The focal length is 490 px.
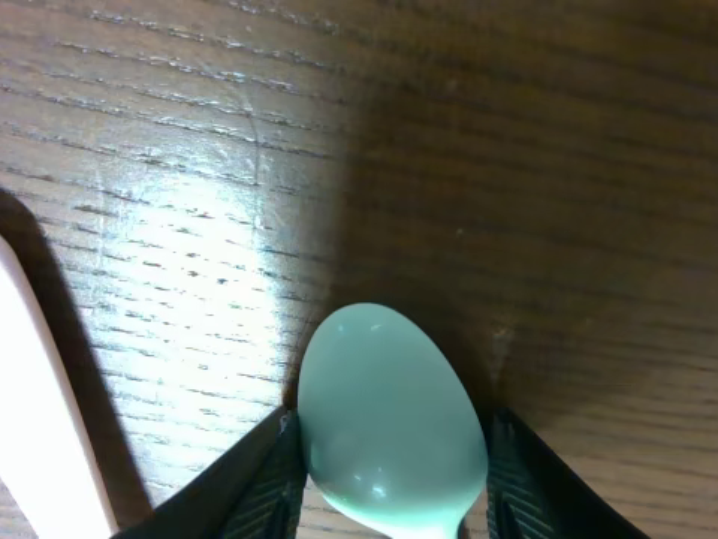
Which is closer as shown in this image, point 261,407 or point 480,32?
point 480,32

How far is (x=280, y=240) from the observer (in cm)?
8.1

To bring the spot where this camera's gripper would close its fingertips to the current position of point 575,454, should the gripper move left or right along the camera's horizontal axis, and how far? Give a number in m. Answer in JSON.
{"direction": "right", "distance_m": 0.038}

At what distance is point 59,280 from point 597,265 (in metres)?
0.09

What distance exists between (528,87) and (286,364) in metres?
0.06

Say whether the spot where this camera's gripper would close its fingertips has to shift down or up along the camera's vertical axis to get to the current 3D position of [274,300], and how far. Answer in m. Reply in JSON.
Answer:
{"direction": "up", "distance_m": 0.029}

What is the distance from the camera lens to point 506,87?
0.224ft

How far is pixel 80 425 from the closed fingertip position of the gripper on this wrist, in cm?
5.9

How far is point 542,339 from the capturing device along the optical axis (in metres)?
0.09

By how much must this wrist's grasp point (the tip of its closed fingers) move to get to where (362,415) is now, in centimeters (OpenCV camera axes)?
(-0.5, -0.9, -1.0)

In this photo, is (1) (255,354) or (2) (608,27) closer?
(2) (608,27)

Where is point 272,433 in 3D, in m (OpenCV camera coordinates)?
(-0.014, 0.028, 0.083)

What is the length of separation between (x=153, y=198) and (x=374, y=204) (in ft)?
0.12

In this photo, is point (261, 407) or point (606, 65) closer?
point (606, 65)

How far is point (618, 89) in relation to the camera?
0.220 ft

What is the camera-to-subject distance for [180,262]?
84mm

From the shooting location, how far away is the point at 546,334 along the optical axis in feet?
0.28

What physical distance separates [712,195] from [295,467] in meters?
0.08

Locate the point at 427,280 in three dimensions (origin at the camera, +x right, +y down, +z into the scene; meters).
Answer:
(0.012, 0.002, 0.082)

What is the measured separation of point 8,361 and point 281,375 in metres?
0.05

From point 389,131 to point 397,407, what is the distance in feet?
0.15

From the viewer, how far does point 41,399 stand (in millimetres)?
91

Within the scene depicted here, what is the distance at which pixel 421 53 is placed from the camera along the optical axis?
0.07 metres

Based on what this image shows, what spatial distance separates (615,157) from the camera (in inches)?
2.80

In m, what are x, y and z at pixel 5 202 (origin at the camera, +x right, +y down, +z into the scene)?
(-0.057, -0.011, 0.082)
